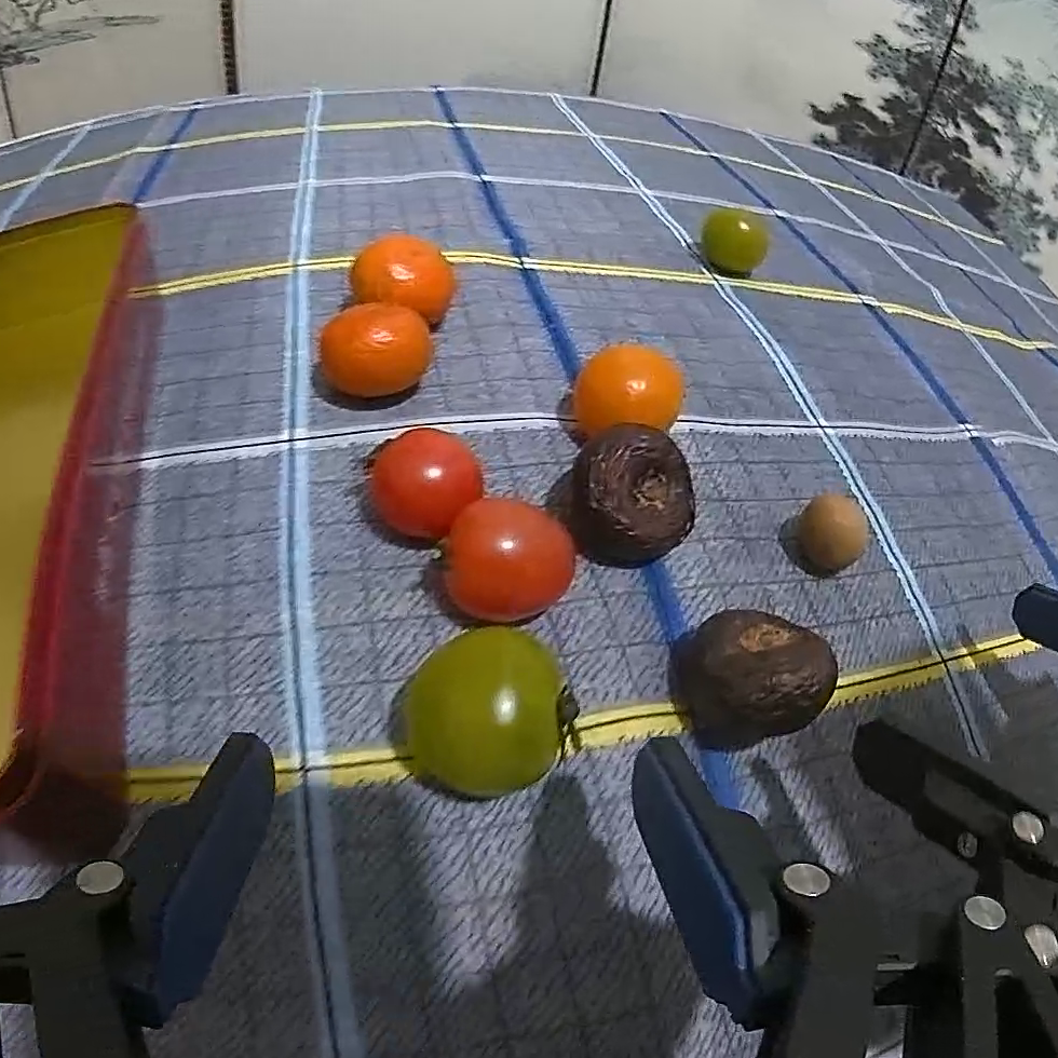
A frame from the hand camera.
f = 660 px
### Would you say the green tomato at (487, 704) is narrower than 2 inches? Yes or no?
Yes.

### For the green tomato at (487, 704) to end up at the small brown fruit at (757, 675), does it shift right or left?
right

